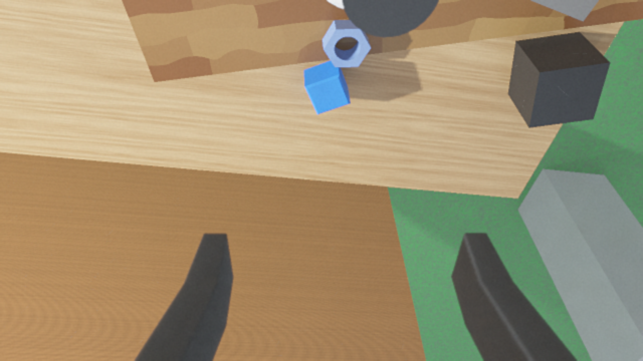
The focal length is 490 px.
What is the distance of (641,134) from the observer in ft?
5.213

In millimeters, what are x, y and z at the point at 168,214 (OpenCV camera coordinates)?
(-232, 51, 737)

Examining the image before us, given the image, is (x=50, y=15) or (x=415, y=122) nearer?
(x=50, y=15)

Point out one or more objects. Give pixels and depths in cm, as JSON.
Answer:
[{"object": "nut", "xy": [350, 54], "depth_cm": 31.5}, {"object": "cube", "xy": [327, 87], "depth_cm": 31.1}]

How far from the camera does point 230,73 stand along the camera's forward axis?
1.081 feet

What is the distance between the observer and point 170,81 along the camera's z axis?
0.331m

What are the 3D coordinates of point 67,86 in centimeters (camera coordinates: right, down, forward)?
(-17.2, -6.4, 33.0)

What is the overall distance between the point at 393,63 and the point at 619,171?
1.687 metres

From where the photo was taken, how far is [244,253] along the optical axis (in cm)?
70.5

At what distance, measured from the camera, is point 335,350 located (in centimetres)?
61.5

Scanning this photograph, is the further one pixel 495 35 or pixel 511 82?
pixel 511 82

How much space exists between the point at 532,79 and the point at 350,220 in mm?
511

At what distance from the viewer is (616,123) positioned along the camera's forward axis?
1.553 metres

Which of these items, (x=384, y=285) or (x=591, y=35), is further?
(x=384, y=285)

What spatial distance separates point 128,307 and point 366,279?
323mm

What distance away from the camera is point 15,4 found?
0.291 metres

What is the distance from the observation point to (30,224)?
0.681 m

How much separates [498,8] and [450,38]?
0.110ft
